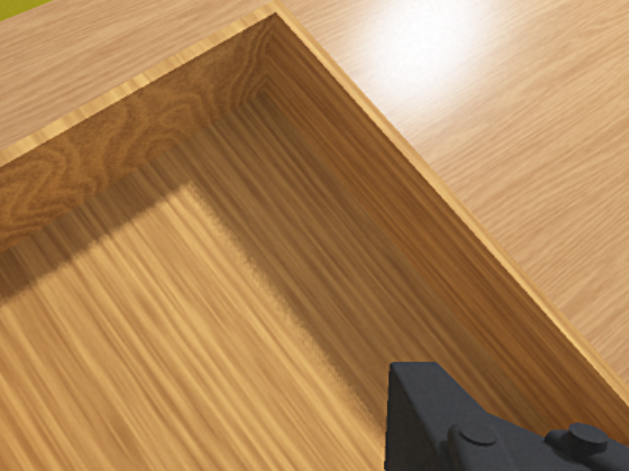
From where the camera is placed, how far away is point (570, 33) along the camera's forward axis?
0.35m

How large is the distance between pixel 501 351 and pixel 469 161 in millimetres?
117

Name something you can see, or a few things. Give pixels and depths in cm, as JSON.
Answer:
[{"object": "bin", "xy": [220, 300], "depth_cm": 24.8}]

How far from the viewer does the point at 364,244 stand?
0.892 feet

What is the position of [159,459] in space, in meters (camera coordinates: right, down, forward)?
(-0.073, 0.105, 0.222)

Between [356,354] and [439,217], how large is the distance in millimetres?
84

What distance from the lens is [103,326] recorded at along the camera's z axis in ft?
0.77

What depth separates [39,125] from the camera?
26.0 cm

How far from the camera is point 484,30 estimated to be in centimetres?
33.7

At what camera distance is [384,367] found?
0.25 meters

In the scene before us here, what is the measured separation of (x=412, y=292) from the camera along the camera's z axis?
26.9 cm

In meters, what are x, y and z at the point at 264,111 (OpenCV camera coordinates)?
(-0.030, -0.075, 0.285)

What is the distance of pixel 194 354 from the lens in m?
0.24

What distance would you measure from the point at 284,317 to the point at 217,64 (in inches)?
5.22

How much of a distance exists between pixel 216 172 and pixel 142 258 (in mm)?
63
